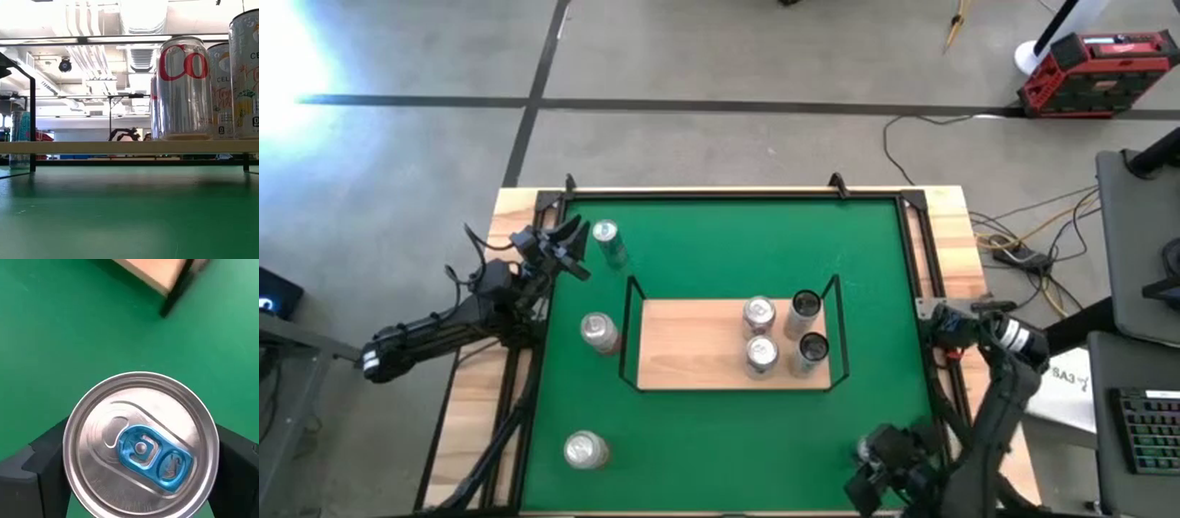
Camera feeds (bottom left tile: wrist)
Tell me which of the can seen at [140, 453] and the point at [73, 288] is more distant from the lens.
A: the point at [73, 288]
B: the can seen at [140, 453]
A
Where along the depth axis is the point at [257, 413], counting from the camera?
A: 12 cm
B: 8 cm
C: 24 cm
D: 17 cm
C
Which is closer: the point at [56, 473], the point at [237, 409]?
A: the point at [237, 409]
B: the point at [56, 473]
B
How far is it from the can seen at [140, 453] over to the point at [257, 413]?
A: 39 cm
B: 21 cm
B
how far the point at [56, 473] from the point at [237, 409]
A: 46 cm
B: 68 cm
C: 32 cm
D: 22 cm
D
In this picture, how far from the camera is the point at [88, 315]?
A: 25 cm
B: 3 cm
C: 6 cm
D: 12 cm
A
